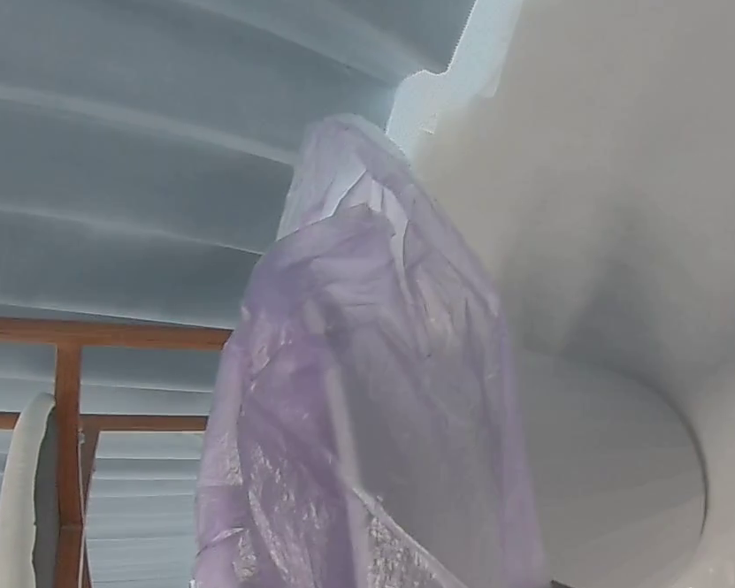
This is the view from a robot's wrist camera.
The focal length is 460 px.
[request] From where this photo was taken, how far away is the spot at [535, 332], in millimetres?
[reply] 380 millimetres.
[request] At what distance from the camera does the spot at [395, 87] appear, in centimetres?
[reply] 67.1 centimetres.
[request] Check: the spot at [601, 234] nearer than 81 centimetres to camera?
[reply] Yes.
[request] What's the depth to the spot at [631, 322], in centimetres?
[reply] 28.9 centimetres.
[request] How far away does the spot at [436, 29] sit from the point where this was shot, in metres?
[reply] 0.535 metres.
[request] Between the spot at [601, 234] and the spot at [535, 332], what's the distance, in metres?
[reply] 0.104 metres.
